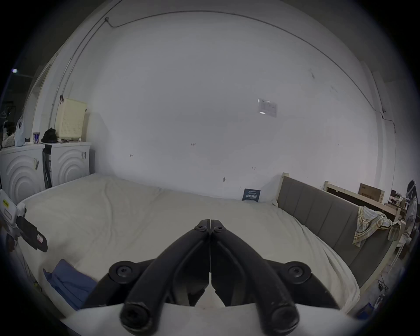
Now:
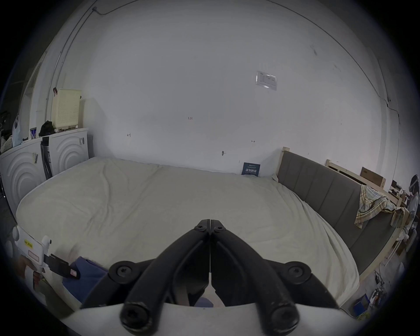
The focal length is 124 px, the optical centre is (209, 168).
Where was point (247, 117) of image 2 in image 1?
[248, 144]
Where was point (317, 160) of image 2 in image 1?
[316, 185]
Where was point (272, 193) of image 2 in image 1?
[272, 218]
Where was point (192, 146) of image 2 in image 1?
[194, 172]
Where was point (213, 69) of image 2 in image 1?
[216, 95]
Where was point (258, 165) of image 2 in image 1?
[259, 191]
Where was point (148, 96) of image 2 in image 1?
[152, 119]
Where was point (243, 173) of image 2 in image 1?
[243, 199]
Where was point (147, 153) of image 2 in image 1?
[148, 175]
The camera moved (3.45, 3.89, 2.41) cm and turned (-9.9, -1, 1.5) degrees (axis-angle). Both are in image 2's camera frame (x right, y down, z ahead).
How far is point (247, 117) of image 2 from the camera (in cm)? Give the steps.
Match in image 1: (248, 144)
Lens distortion: small
Without the rotation = (248, 144) rotated by (9.9, 1, -1.5) degrees = (252, 119)
Parallax in x = 252 - 247 = 5 px, too small to triangulate
Depth ~ 105.7 cm
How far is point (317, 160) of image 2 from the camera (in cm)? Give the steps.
Match in image 1: (316, 185)
Lens distortion: too large to triangulate
Depth ~ 118.0 cm
